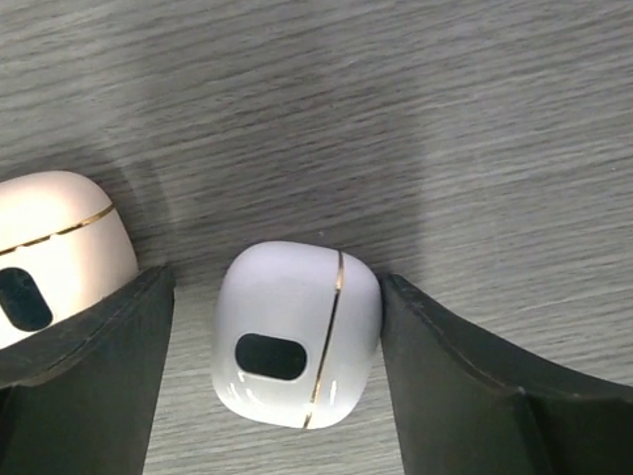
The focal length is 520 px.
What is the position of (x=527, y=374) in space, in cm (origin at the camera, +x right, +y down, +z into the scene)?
(3.1, 2.0, 7.7)

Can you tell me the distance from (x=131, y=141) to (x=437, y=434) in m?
0.104

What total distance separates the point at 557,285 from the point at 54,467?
0.138m

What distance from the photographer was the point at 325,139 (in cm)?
13.8

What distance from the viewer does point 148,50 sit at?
0.422 ft

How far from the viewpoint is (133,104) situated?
0.133 metres

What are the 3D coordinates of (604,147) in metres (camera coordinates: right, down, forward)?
(0.078, -0.024, 0.142)

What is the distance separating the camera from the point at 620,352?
0.164 meters

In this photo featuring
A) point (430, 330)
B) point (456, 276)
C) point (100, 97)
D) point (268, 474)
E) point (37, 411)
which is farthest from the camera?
point (268, 474)

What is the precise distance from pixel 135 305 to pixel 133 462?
0.113 ft

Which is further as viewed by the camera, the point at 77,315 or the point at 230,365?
the point at 230,365

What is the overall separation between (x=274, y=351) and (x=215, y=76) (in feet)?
0.239

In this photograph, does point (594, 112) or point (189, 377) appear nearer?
point (594, 112)

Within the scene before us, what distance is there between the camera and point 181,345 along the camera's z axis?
159 millimetres

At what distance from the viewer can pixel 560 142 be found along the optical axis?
14.1cm

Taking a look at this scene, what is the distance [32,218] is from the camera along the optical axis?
12.1 cm

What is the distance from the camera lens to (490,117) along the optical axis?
138 millimetres

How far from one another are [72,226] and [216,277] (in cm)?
4.4

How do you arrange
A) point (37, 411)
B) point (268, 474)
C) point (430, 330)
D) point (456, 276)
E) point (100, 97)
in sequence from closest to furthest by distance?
point (37, 411), point (430, 330), point (100, 97), point (456, 276), point (268, 474)

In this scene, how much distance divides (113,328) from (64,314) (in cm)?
4.1

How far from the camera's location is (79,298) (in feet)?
0.419

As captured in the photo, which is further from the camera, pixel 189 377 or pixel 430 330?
pixel 189 377

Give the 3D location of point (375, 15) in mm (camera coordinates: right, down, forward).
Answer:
(15, -56, 128)
